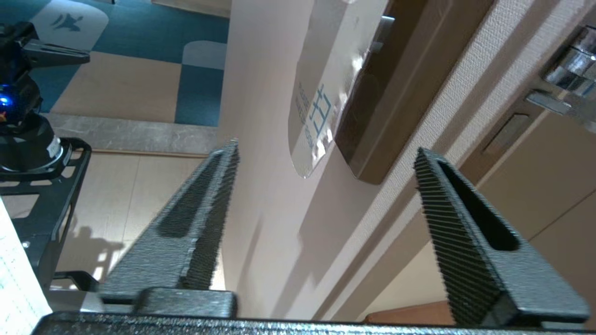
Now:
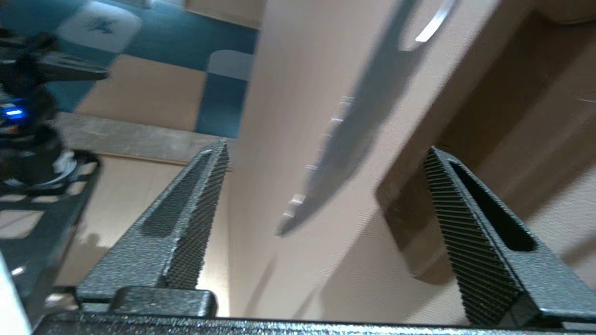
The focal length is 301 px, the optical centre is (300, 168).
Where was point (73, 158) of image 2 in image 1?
[61, 145]
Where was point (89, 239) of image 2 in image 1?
[81, 233]
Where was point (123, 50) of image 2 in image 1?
[93, 47]
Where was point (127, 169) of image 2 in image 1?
[111, 163]
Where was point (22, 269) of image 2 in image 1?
[27, 244]
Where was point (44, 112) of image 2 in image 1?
[30, 99]
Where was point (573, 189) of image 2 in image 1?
[446, 84]
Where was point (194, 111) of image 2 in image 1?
[173, 103]
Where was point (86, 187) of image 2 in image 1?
[76, 171]
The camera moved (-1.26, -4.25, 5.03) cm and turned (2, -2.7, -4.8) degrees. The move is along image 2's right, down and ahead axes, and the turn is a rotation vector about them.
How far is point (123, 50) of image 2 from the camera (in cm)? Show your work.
Match in image 1: (93, 47)
Lens distortion: small
Corrected for the turn = (93, 47) rotated by (-2, 2.7, 4.8) degrees = (126, 47)
Parallax in x = 126 − 123 = 3 px, too small to triangulate
Depth ≈ 186.5 cm
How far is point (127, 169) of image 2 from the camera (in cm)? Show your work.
Match in image 1: (111, 163)
Lens distortion: small
Corrected for the turn = (111, 163) rotated by (-2, 2.7, 4.8) degrees = (131, 159)
Parallax in y = 159 − 169 = -10 px
Pixels from centre = 159 − 168 = -9 px
Depth = (focal length × move down − pixels from centre × move ahead) / parallax = (301 × (-4.25) − (-9) × 5.03) / (-10) = (-1279.25 − (-45.27)) / (-10) = -1233.98 / (-10) = 123.4 cm
